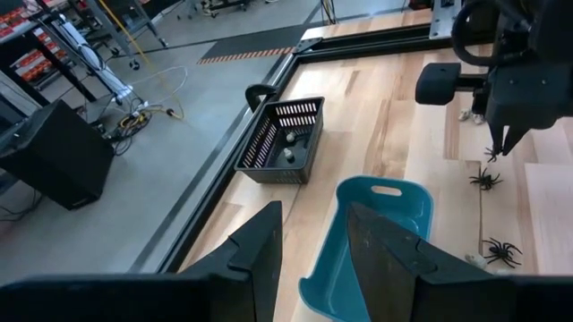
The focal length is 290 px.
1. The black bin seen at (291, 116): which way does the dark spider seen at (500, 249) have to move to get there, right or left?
left
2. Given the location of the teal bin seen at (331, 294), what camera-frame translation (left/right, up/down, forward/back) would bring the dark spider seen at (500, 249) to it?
left 0.165 meters, down 0.054 meters and forward 0.022 meters
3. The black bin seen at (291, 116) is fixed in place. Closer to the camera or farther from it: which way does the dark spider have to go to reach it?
farther
